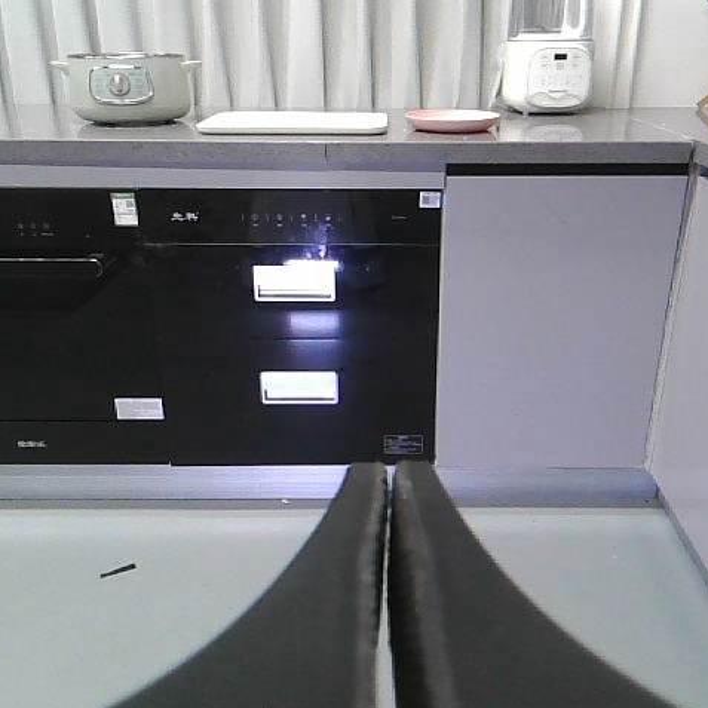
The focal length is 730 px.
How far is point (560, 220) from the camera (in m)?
1.417
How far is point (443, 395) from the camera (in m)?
1.573
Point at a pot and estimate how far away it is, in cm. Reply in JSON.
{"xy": [119, 88], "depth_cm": 147.0}
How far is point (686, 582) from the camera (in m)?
1.433
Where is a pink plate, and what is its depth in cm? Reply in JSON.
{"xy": [448, 119], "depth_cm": 144.9}
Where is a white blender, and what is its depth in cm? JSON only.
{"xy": [548, 51], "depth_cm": 169.0}
